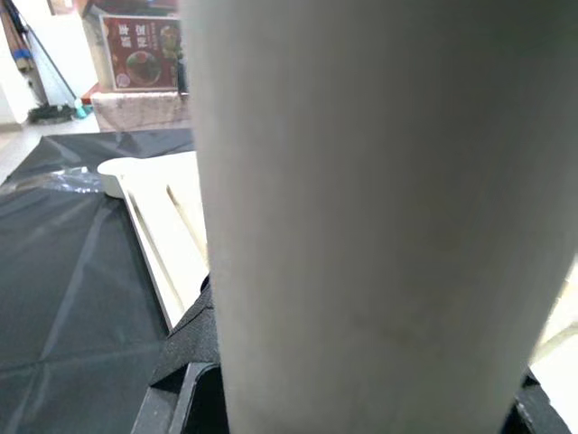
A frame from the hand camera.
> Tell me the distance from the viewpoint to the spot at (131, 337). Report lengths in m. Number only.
0.30
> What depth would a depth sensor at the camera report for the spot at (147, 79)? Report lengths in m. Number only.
1.06
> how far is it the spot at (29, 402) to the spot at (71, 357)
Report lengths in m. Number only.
0.04
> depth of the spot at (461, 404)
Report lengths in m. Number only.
0.06
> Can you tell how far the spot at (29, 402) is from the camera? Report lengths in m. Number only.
0.25
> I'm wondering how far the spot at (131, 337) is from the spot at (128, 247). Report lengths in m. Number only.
0.13
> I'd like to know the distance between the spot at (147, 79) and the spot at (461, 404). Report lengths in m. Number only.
1.18
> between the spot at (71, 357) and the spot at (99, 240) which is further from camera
spot at (99, 240)
